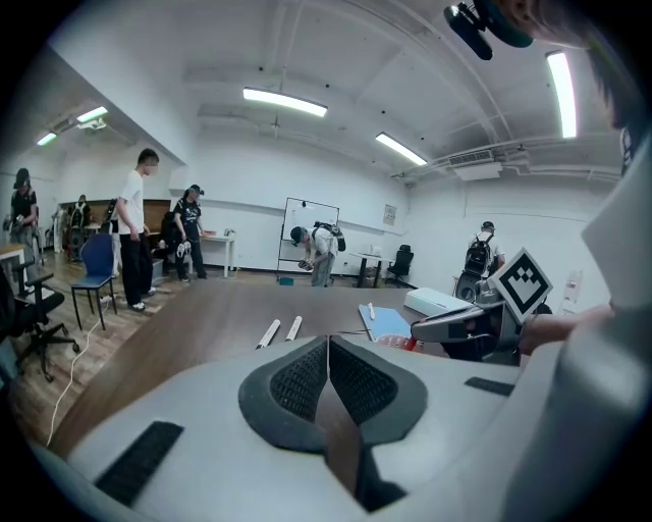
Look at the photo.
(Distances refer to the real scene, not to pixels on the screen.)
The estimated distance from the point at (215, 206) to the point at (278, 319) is 3.36 m.
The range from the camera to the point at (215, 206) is 2.65 m.
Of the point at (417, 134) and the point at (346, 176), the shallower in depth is the point at (417, 134).
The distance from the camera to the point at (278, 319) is 0.40 m.
